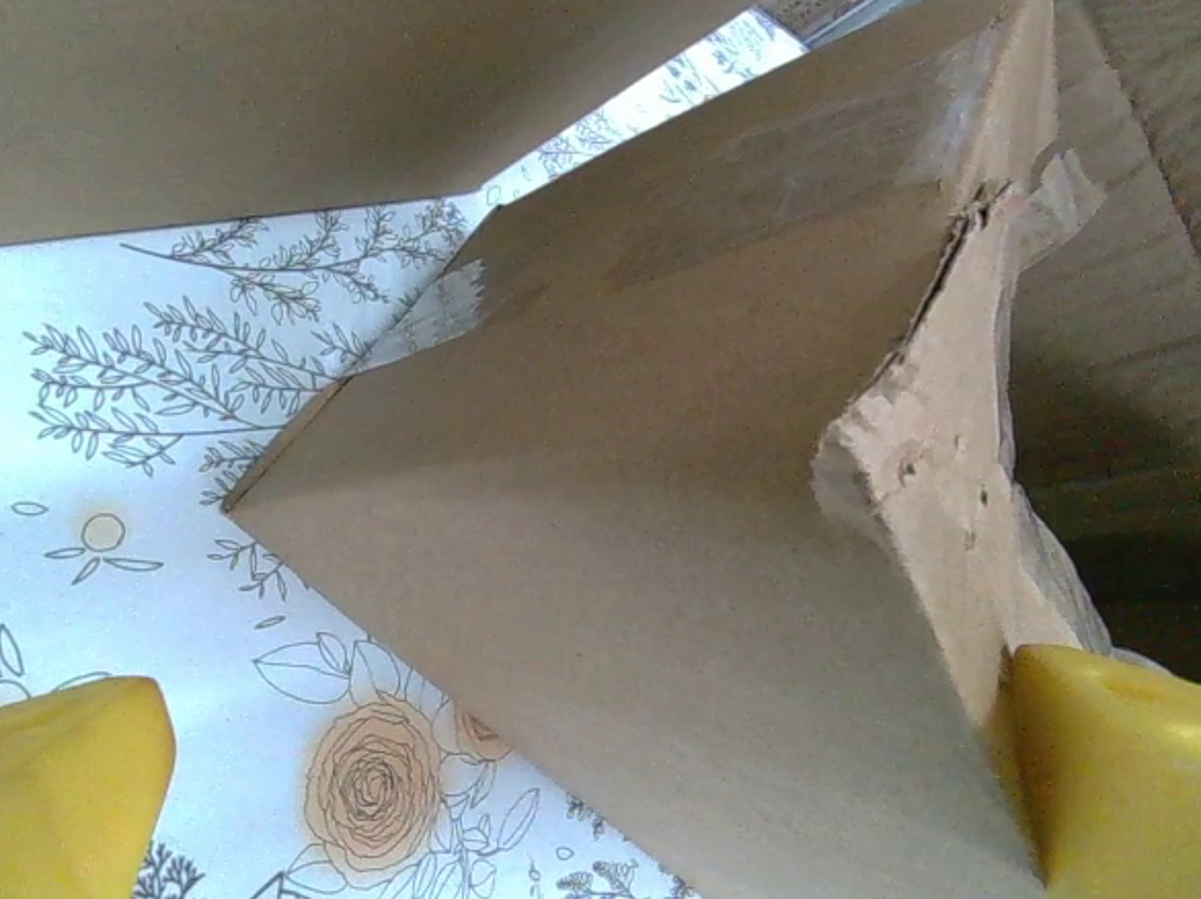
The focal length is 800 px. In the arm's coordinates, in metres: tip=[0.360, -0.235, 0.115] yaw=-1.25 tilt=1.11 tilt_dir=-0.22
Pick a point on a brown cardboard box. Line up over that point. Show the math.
Brown cardboard box: pixel (122, 74)
Spot straight below the gripper: (193, 738)
Error right in the picture ≈ -0.054 m
Error up in the picture ≈ 0.088 m
Picture right, in the arm's axes = (cos(yaw), sin(yaw)) = (cos(-1.25), sin(-1.25)) = (0.315, -0.949)
Picture up, in the arm's axes = (-sin(yaw), cos(yaw)) = (0.949, 0.315)
Move = error right × picture right + error up × picture up = -0.054 × (0.315, -0.949) + 0.088 × (0.949, 0.315) = (0.067, 0.079) m
Target = tip + move = (0.360, -0.235) + (0.067, 0.079) = (0.427, -0.156) m
Length of the move = √(0.067² + 0.079²) = 0.104 m
Lined up to begin with (within 0.02 m)? 0.104 ≥ 0.02, so no
